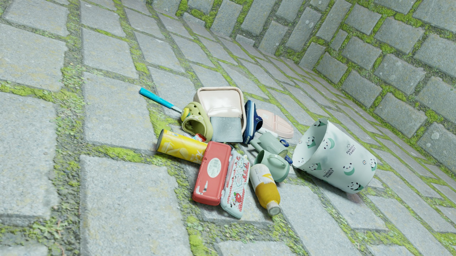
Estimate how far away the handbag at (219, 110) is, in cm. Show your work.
Opposite edges: (224, 86), (225, 142)
Real span parallel to the image plane ≈ 21.2 cm
Apparent span = sqrt((225 - 224)^2 + (142 - 86)^2) = 56 px
Focal length ≈ 330 px
Distance = focal length * real span / apparent span = 330 * 21.2 / 56 = 124.9 cm
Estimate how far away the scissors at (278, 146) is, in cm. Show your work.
Opposite edges: (261, 143), (291, 160)
Real span parallel to the image plane ≈ 14.1 cm
Apparent span = sqrt((291 - 261)^2 + (160 - 143)^2) = 34 px
Distance = focal length * real span / apparent span = 330 * 14.1 / 34 = 136.9 cm
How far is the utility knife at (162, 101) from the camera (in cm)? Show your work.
Opposite edges: (140, 89), (181, 112)
Real span parallel to the image plane ≈ 18.1 cm
Apparent span = sqrt((181 - 140)^2 + (112 - 89)^2) = 47 px
Distance = focal length * real span / apparent span = 330 * 18.1 / 47 = 127.1 cm
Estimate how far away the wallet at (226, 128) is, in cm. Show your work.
Opposite edges: (212, 129), (241, 129)
Real span parallel to the image plane ≈ 10.4 cm
Apparent span = 241 - 212 = 29 px
Distance = focal length * real span / apparent span = 330 * 10.4 / 29 = 118.3 cm
